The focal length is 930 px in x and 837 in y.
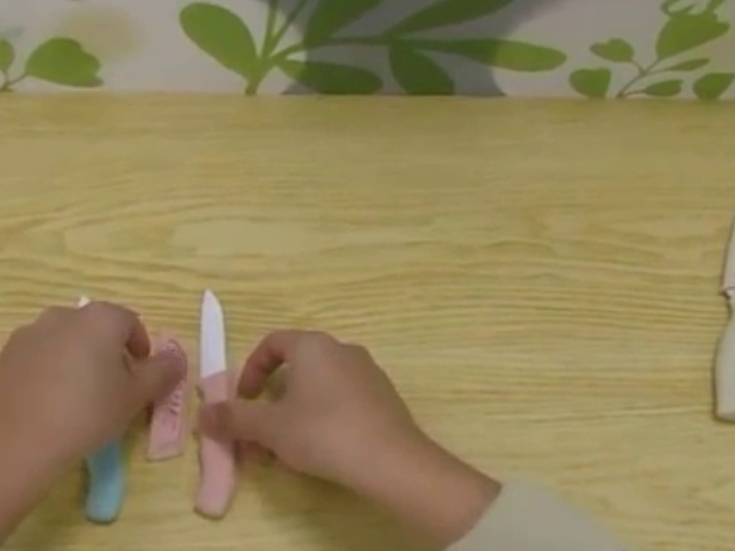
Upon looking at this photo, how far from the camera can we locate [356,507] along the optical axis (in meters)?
0.500

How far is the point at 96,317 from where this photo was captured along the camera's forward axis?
0.474 meters

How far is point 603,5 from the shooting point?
62.7 centimetres

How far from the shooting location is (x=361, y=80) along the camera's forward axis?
2.306 feet

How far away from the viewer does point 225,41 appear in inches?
25.47

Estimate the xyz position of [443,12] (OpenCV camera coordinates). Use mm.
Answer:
(53, -203, 629)

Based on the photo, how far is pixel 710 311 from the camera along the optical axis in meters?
0.597

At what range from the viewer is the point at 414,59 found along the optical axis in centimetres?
67.3

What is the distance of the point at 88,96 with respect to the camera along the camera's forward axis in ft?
2.267

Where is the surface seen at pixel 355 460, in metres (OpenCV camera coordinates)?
(-0.005, 0.089, 0.433)

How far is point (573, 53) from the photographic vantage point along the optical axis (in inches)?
26.20
